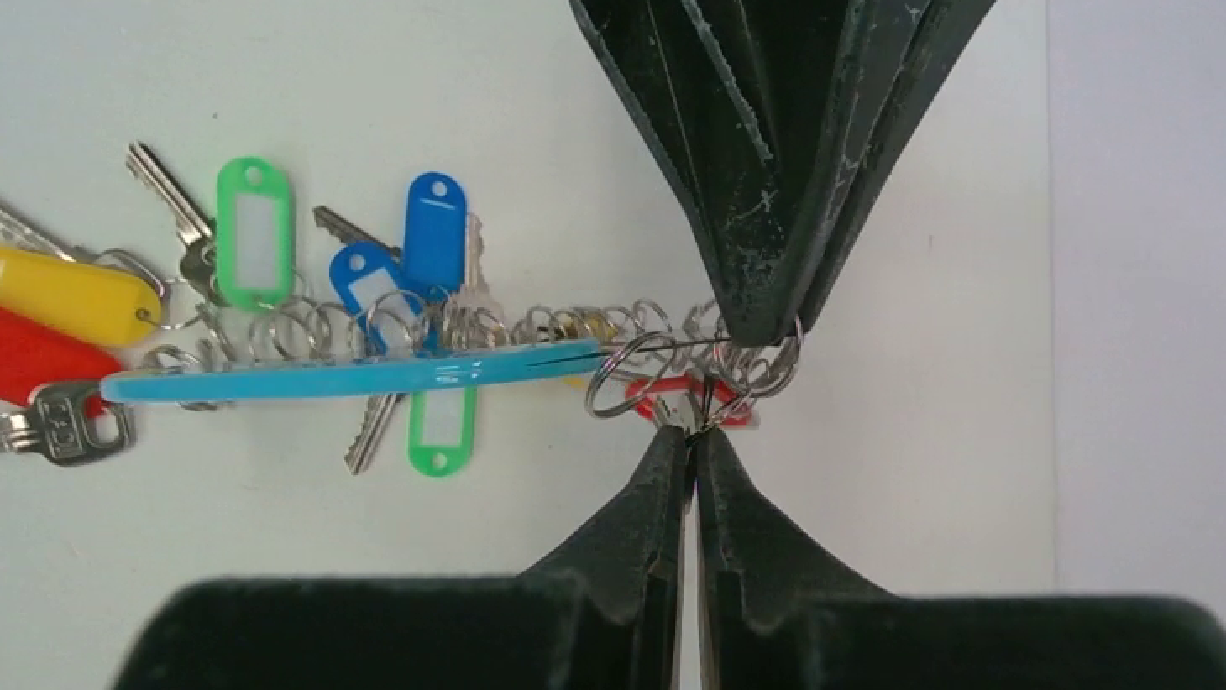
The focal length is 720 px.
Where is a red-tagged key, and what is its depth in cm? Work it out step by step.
Location: (31, 356)
Endpoints: (21, 405), (52, 331)
Size in pixels = √((52 - 21)² + (405 - 331)²) = 80 px
Physical size ≈ 2.2 cm
Depth = focal length · physical size / size in pixels = 720 · 2.2 / 80 = 19.8 cm
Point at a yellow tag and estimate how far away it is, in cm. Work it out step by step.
Location: (86, 299)
Endpoints: (60, 331), (75, 264)
Size in pixels = √((75 - 60)² + (331 - 264)²) = 69 px
Physical size ≈ 2.0 cm
Depth = focal length · physical size / size in pixels = 720 · 2.0 / 69 = 20.9 cm
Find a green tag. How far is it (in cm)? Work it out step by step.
Location: (254, 190)
Endpoints: (254, 158), (254, 309)
Size in pixels = 309 - 158 = 151 px
Physical size ≈ 5.0 cm
Depth = focal length · physical size / size in pixels = 720 · 5.0 / 151 = 23.8 cm
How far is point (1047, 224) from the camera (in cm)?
59.4
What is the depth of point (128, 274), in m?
0.213
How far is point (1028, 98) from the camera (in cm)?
57.9
